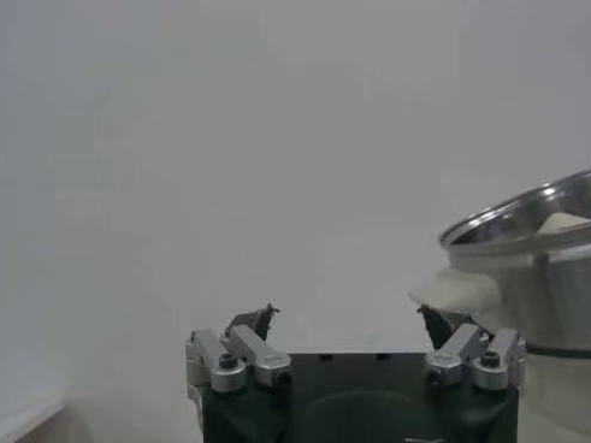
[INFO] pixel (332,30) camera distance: 622 mm
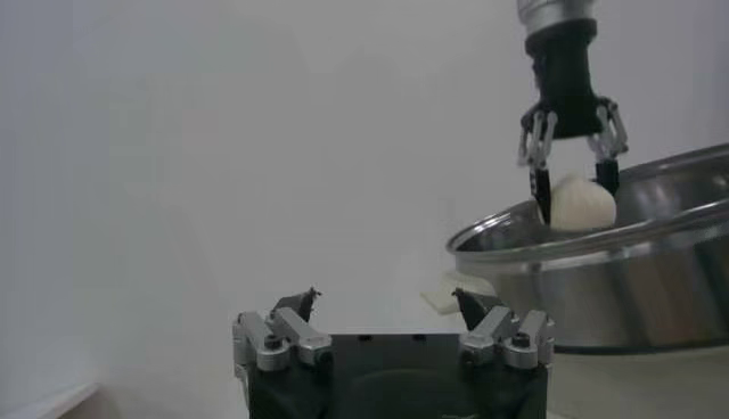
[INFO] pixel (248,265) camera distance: 652 mm
